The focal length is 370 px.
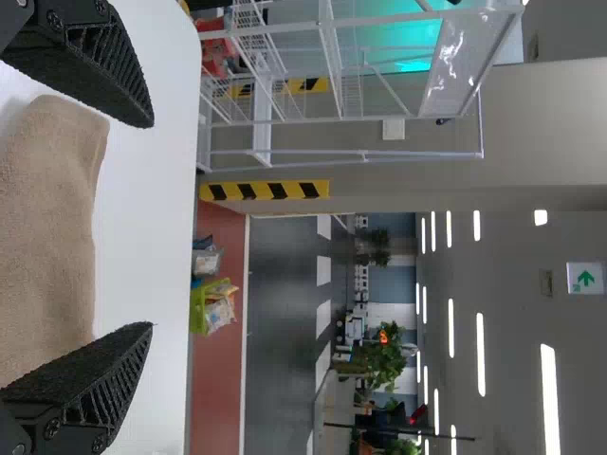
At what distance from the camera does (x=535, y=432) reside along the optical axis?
389.3cm

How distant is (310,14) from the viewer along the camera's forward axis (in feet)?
7.48

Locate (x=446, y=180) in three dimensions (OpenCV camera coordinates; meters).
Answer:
(0.765, -0.231, 1.983)

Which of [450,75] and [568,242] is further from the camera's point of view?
[568,242]

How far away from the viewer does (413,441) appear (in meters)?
11.82

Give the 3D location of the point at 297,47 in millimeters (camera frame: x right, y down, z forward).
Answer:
(-28, -882, 1856)

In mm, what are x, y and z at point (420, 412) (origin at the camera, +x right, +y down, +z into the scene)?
(1930, 3103, 6057)

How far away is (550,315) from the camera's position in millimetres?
3530

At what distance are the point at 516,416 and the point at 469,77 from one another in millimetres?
4632

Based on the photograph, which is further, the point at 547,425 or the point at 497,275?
the point at 497,275

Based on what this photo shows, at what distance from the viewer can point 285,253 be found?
14.416 ft

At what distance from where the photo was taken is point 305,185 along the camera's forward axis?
214.1 cm

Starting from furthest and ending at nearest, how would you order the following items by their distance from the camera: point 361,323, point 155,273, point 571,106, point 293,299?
point 361,323 > point 293,299 > point 571,106 > point 155,273

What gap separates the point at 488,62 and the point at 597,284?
2241mm

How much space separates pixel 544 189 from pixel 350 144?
3.453 feet

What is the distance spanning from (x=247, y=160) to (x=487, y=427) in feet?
18.96

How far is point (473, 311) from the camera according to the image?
252.15 inches

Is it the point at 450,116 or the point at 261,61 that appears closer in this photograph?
the point at 450,116

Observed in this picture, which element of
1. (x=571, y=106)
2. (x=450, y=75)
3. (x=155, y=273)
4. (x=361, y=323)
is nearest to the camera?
(x=155, y=273)

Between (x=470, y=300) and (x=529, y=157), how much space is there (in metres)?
5.25

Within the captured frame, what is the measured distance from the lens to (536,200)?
2.23 meters

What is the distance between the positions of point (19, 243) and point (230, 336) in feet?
8.71

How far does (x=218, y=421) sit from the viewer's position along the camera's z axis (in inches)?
99.62
